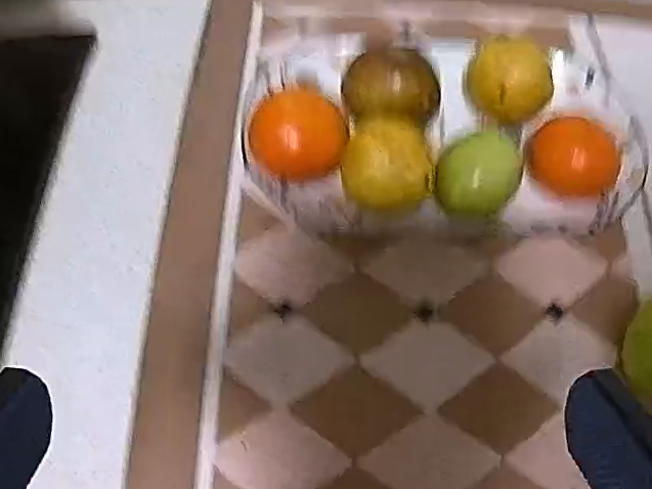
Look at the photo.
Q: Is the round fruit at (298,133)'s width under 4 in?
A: Yep
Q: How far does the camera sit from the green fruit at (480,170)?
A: 13.7 in
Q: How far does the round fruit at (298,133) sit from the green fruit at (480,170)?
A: 4.2 in
